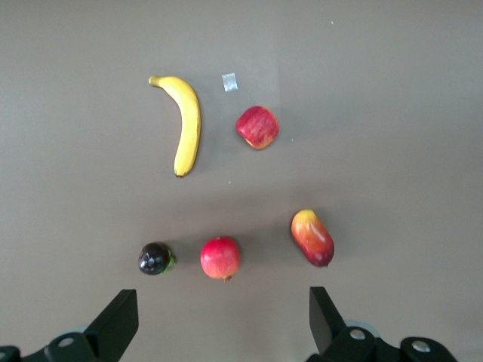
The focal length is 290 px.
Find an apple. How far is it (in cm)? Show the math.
Position in the image: (257, 124)
Endpoints: (245, 111), (272, 141)
Apparent size = sqrt((272 - 245)**2 + (141 - 111)**2) = 40 px
Real size ~ 7.2 cm
Distance = focal length * real size / apparent size = 290 * 7.2 / 40 = 52.2 cm
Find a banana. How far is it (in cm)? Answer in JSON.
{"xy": [179, 90], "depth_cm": 52.1}
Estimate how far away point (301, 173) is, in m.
0.58
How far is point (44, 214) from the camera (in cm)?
59.2
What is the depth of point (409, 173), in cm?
58.1
